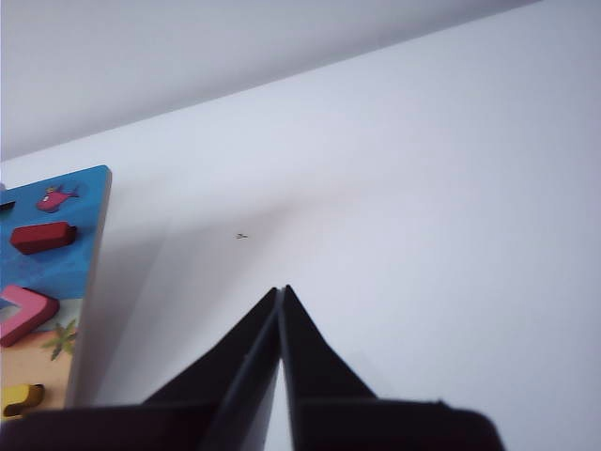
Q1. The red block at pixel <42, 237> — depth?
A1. Roughly 26cm from the viewpoint.

